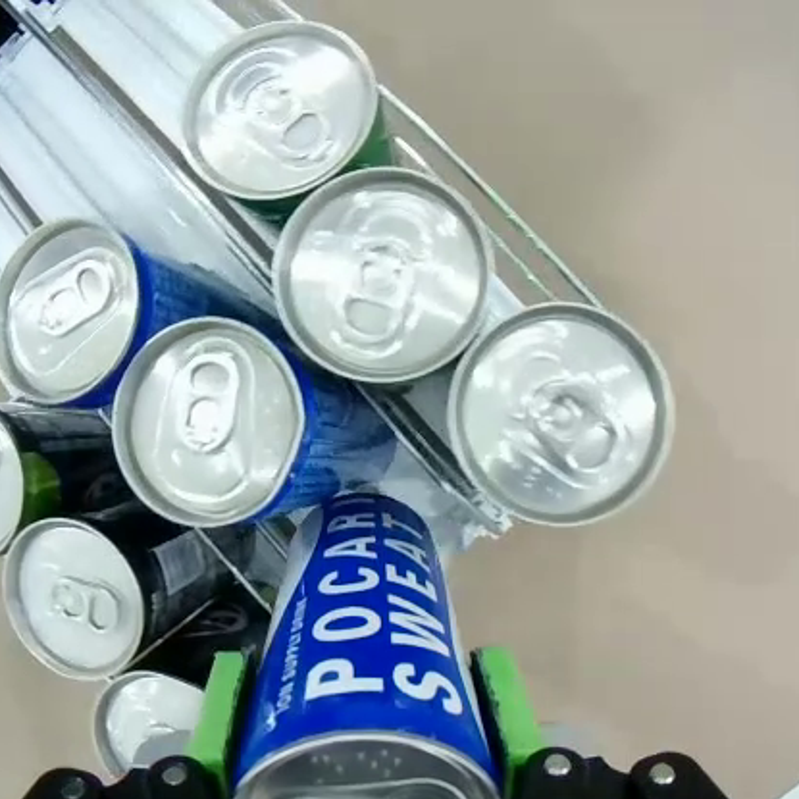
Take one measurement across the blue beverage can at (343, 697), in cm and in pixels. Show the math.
Actual span: about 4.1 cm
Opposite edges: (255, 690), (478, 709)
Apparent span = sqrt((478 - 255)^2 + (709 - 690)^2) = 224 px
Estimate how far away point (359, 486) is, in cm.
22.9
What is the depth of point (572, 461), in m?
0.156
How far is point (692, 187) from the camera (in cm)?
27.2
